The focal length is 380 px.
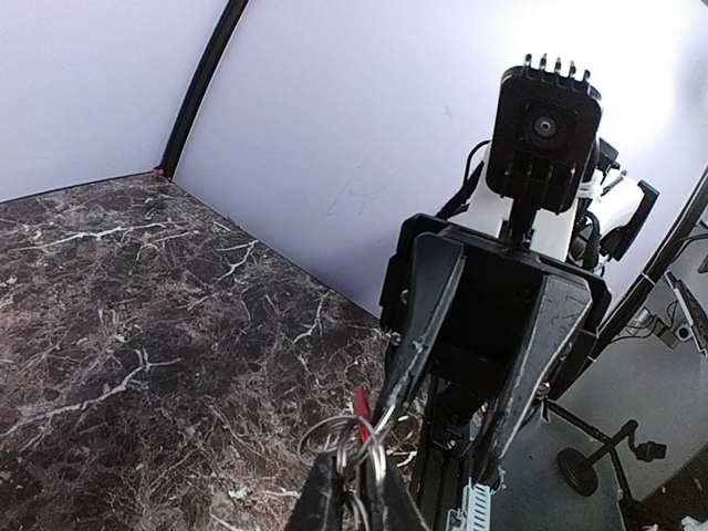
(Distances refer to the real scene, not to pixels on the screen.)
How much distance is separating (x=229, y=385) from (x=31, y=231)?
1.193 ft

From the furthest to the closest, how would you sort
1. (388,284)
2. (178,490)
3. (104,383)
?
1. (104,383)
2. (178,490)
3. (388,284)

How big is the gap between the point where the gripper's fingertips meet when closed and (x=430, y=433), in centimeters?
45.3

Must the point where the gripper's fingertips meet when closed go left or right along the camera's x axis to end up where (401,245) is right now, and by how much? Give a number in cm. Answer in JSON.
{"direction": "right", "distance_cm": 2.2}

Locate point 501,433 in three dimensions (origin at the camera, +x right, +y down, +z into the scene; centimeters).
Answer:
(4.2, 4.5, 8.9)

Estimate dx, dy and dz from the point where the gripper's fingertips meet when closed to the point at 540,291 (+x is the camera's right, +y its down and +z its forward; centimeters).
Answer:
(6.9, -4.5, 3.4)

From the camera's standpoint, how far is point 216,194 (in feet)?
2.692

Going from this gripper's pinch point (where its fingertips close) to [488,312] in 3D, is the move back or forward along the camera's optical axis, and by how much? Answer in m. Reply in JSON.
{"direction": "forward", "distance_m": 0.062}

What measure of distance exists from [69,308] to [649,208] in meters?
0.706

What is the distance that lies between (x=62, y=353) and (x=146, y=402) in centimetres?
10.6

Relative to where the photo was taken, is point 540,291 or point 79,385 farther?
point 79,385

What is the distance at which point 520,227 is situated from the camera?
14.5 centimetres

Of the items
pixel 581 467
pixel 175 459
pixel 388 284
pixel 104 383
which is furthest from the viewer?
pixel 581 467

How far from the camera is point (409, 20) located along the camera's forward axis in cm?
59.4

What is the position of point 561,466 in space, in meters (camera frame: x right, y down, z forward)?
(0.395, 0.364, 0.550)

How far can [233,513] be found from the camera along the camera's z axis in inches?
11.07

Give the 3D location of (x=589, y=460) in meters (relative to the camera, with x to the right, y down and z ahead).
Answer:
(0.463, 0.367, 0.552)

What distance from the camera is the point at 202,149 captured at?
800 mm

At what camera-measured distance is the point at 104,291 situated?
1.363 feet

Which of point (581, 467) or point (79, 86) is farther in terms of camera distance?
point (581, 467)

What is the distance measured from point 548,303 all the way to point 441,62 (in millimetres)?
627

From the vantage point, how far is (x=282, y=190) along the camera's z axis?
0.770 m

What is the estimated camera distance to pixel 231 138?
77.1 cm

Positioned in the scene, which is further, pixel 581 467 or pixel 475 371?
pixel 581 467

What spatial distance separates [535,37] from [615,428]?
3.206ft

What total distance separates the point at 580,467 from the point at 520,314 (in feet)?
2.150

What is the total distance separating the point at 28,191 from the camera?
1.565ft
